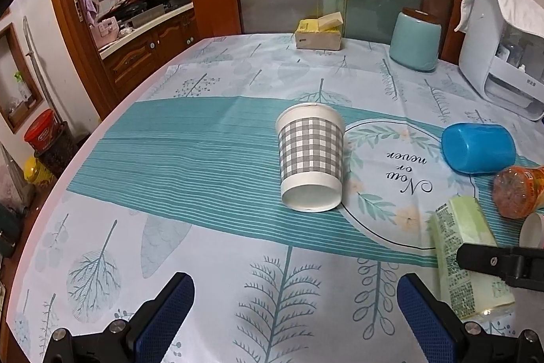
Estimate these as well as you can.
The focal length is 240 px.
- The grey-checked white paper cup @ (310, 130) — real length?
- 102 millimeters
